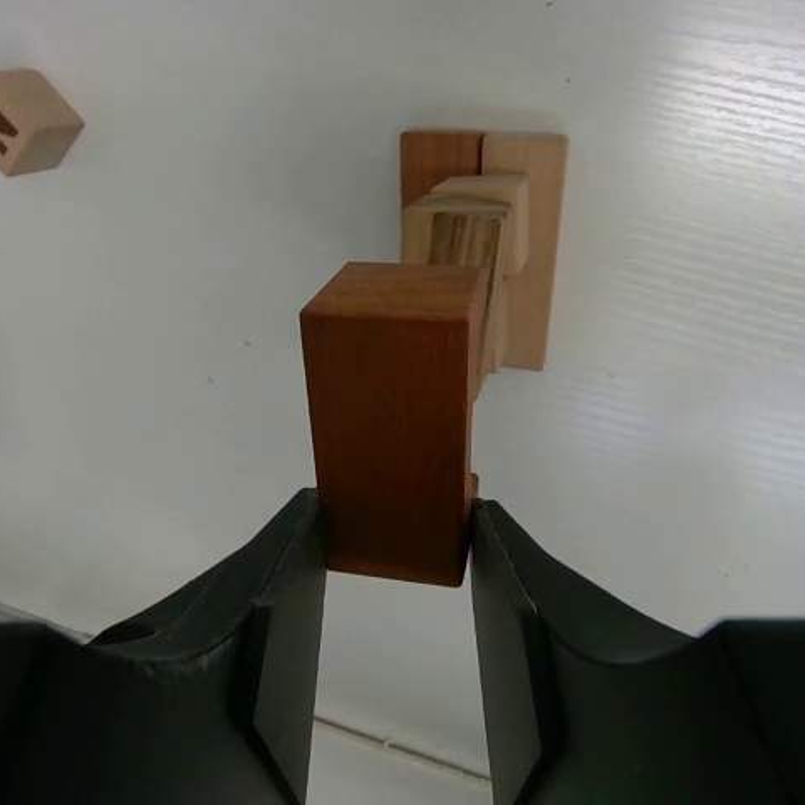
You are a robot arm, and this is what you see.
(1) depth from camera for the reddish-brown block at (389, 331)
I need it in m.
Solution: 0.110
(2) Is the width of the reddish-brown block at (389, 331) above 0.012 meters?
Solution: yes
(3) Figure out the length of the reddish-brown block at (389, 331). I need it in m.
Solution: 0.064
